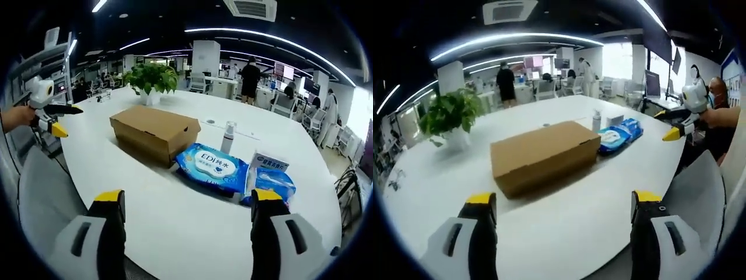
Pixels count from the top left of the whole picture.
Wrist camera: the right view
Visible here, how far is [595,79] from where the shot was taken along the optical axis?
11.366 feet

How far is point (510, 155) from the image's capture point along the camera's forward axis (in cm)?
28.1

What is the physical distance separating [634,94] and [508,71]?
9.175ft

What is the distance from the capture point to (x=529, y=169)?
25.9 cm

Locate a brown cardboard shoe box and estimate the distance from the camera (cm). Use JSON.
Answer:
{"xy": [542, 155], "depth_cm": 28.1}

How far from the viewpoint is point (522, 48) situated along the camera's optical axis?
450.8 centimetres

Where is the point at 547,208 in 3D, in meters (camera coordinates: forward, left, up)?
(0.250, 0.037, -0.158)

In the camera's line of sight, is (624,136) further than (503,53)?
No

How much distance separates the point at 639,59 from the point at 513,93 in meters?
4.704

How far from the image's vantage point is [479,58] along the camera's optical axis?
3820 millimetres

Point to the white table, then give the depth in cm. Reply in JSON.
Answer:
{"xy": [565, 233], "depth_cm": 19.4}

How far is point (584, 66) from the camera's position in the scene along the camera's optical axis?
3203mm

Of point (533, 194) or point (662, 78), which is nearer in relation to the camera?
point (533, 194)

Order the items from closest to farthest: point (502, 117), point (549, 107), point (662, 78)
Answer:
point (502, 117) < point (549, 107) < point (662, 78)

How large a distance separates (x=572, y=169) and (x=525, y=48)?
21.748 feet

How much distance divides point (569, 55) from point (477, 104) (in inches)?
250.02

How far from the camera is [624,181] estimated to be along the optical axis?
304 millimetres

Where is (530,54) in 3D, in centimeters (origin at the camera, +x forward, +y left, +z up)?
(515.4, 175.9, 444.3)

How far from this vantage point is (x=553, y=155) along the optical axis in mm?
278
